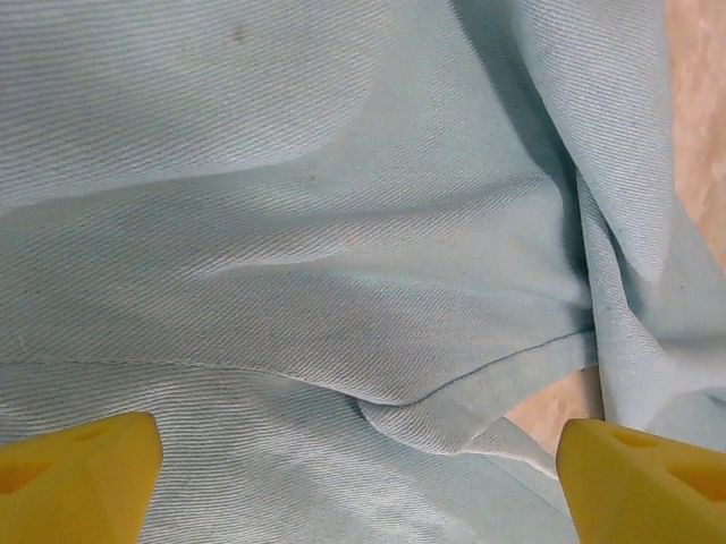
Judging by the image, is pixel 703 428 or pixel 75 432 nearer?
pixel 75 432

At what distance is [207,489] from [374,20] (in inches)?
6.45

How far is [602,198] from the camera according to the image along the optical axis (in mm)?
200

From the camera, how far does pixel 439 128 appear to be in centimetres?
17.1

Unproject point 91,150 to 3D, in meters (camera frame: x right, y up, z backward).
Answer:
(-0.067, 0.032, -0.112)

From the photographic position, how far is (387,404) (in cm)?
17.4

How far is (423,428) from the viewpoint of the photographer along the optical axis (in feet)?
0.60

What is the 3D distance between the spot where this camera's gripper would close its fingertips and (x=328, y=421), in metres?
0.07

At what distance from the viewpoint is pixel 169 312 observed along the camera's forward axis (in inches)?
5.05

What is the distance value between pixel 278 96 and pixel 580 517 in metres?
0.13

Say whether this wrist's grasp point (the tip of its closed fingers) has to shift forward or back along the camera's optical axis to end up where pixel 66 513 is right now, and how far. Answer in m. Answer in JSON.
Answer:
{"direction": "back", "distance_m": 0.028}

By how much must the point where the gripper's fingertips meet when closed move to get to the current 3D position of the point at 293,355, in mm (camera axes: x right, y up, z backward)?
(-22, 7, -58)

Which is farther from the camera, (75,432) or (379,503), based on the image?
(379,503)

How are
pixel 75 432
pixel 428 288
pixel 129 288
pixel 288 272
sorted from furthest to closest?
1. pixel 428 288
2. pixel 288 272
3. pixel 129 288
4. pixel 75 432

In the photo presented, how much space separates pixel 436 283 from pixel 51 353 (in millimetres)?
132

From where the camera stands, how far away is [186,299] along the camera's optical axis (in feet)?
0.43

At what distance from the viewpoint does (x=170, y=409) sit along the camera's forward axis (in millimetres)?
132

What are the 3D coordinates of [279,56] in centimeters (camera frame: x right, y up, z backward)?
(-2.3, 6.6, -13.4)

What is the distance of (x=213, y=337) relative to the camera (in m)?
0.14

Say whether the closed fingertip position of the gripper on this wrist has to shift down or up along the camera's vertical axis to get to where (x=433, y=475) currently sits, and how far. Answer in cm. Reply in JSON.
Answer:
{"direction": "down", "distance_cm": 5.5}

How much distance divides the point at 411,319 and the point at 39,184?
128 millimetres

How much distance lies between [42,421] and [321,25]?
0.14m

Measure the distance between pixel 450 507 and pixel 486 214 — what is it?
136 mm

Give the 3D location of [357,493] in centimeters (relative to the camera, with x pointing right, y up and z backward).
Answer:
(0.1, -8.6, -17.6)

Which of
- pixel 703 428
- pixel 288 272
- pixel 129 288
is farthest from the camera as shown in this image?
pixel 703 428

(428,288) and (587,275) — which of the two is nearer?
(428,288)

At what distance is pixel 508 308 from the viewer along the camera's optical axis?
0.21 meters
